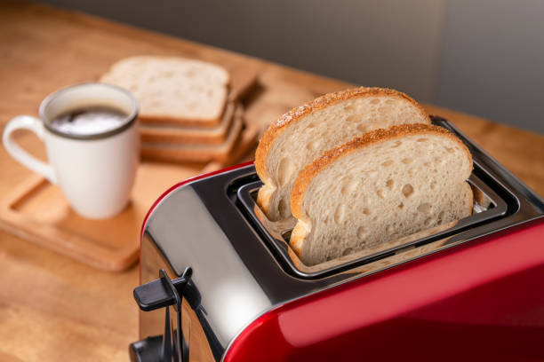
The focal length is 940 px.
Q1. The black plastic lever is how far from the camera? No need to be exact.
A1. 21 inches

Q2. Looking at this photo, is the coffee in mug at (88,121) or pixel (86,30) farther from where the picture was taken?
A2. pixel (86,30)

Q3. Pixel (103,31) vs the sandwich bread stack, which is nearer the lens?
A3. the sandwich bread stack

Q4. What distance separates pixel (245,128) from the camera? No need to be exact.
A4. 36 inches

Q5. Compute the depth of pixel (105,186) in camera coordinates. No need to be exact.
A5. 30 inches

